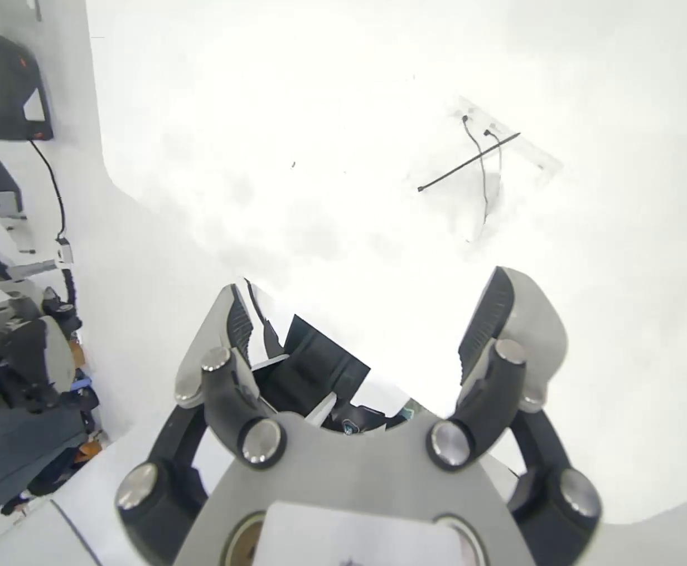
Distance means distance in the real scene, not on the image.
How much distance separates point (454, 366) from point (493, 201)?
19.3 cm

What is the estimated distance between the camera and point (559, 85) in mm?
168

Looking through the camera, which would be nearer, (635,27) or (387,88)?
(635,27)

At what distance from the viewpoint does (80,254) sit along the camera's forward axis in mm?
2549

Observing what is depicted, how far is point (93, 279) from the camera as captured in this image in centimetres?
259.5

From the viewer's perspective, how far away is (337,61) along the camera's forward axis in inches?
9.49

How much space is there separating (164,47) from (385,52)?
1.122 feet

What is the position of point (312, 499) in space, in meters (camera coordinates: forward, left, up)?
(0.054, 0.006, -0.043)

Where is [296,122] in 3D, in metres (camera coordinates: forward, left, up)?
(0.288, 0.055, 0.193)

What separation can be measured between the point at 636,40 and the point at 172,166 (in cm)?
56.5

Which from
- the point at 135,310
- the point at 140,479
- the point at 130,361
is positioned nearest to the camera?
the point at 140,479

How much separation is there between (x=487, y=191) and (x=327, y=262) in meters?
0.204

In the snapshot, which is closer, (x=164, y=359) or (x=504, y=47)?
(x=504, y=47)

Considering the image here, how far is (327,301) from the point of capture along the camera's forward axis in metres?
0.361

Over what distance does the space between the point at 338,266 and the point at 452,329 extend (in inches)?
6.26

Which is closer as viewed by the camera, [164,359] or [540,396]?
[540,396]

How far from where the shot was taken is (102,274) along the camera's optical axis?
2.454 metres

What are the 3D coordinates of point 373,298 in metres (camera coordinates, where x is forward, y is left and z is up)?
(0.322, -0.040, -0.019)

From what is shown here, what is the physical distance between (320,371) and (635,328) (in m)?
0.707

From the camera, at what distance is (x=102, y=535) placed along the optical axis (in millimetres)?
306

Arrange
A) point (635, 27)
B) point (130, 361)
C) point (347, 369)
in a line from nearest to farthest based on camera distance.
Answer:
point (635, 27), point (347, 369), point (130, 361)

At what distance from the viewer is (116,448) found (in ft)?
1.246

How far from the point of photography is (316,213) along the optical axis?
318 millimetres
